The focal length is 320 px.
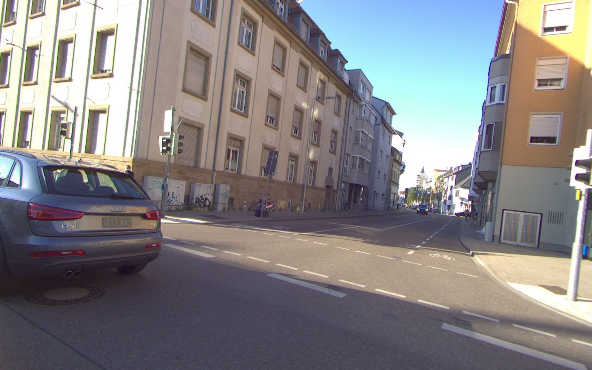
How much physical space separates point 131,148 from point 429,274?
11.8m

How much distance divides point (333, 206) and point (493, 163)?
14636 mm

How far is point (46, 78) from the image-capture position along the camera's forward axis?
54.0 feet

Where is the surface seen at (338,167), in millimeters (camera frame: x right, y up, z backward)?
(4175, 1667, -31797)

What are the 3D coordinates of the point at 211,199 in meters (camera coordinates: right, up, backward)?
(-4.31, -0.70, -16.35)

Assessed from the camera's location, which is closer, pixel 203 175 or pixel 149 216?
pixel 149 216

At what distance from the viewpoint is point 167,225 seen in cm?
414

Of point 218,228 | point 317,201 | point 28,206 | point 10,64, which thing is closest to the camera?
point 28,206

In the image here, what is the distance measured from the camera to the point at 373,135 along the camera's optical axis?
1518 inches

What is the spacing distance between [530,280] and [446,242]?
815 centimetres

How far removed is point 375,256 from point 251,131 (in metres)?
12.3

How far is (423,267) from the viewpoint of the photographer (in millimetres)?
8708

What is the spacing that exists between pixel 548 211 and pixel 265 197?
1456 cm

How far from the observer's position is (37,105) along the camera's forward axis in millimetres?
16780

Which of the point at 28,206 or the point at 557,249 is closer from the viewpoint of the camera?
the point at 28,206

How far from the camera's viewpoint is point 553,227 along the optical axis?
16.3m

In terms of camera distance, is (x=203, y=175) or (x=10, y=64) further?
(x=10, y=64)

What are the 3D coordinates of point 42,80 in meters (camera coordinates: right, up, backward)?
(-12.96, 5.14, -16.64)

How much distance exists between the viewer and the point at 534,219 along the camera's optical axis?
54.6 feet

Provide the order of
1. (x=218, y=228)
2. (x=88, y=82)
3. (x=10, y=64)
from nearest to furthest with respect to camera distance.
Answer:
(x=218, y=228)
(x=88, y=82)
(x=10, y=64)

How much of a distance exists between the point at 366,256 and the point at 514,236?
40.4 ft

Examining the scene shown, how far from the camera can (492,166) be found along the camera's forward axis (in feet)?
64.7

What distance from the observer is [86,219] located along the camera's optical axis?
3353 millimetres
